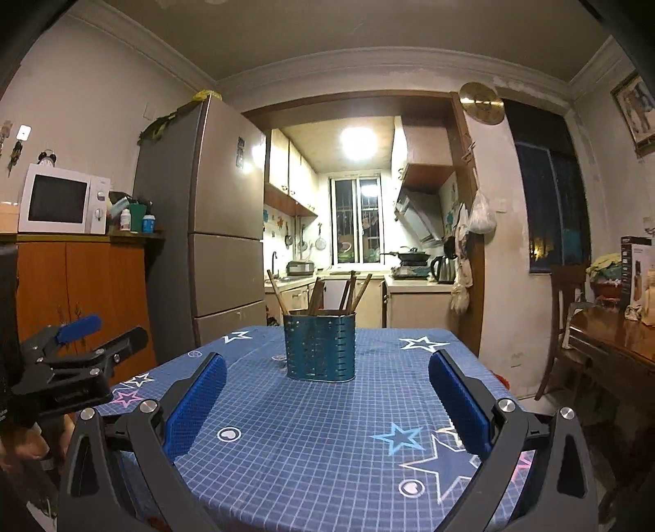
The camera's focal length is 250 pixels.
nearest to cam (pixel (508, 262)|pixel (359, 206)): Pixel (508, 262)
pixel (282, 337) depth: 0.802 m
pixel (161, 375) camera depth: 0.458 m
